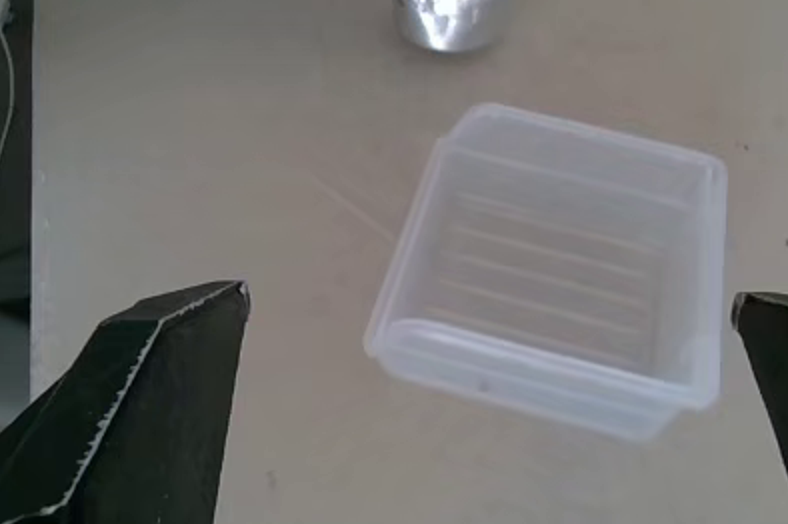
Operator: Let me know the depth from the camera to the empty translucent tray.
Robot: 0.302 meters.
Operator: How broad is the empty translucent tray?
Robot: 0.109 meters.
